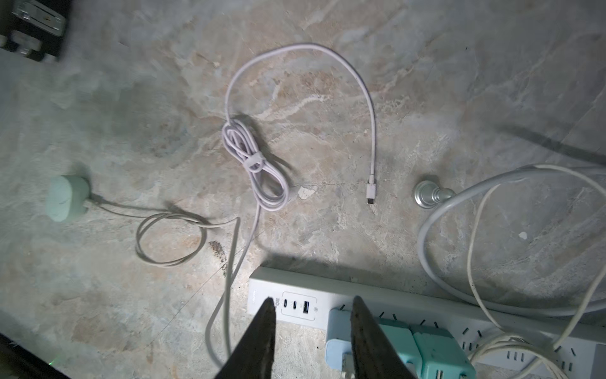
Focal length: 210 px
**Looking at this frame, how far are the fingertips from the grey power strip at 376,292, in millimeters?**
approximately 178mm

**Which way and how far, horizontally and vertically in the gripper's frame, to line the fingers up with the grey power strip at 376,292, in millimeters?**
right by 76mm and down by 121mm

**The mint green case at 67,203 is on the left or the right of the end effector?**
left

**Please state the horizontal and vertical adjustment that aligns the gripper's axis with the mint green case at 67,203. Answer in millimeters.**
left by 329mm and down by 59mm

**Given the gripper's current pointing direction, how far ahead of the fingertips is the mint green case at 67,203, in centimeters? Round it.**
approximately 18cm

